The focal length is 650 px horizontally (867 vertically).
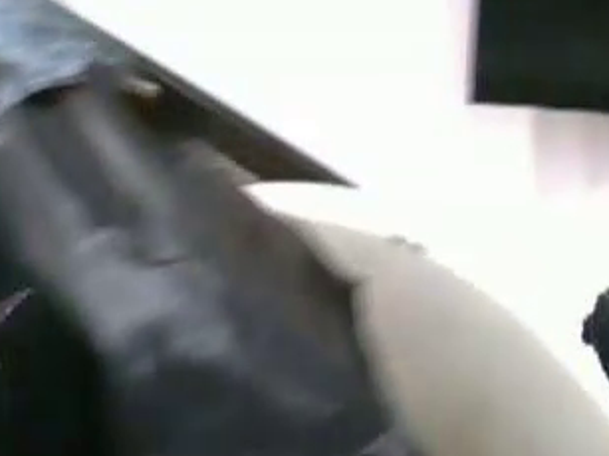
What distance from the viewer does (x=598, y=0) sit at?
301mm

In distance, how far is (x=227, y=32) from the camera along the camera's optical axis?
1.911 feet

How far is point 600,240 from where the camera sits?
0.406 m

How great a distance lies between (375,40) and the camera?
0.460 meters

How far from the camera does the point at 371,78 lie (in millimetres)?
481

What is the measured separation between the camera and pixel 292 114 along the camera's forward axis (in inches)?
22.43

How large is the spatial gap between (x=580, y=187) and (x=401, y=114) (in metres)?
0.128

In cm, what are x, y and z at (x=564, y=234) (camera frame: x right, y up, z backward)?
(16.2, -0.4, -42.4)

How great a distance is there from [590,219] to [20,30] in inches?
13.45

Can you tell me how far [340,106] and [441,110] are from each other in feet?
0.318

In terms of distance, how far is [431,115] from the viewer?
1.500 ft

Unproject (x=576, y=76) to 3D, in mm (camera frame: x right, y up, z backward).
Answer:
(127, 53, -323)

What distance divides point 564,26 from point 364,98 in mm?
199

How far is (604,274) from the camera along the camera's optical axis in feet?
1.365

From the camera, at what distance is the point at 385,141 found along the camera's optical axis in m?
0.501

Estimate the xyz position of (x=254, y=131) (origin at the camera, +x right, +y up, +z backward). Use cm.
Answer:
(-4.9, 6.8, -62.2)
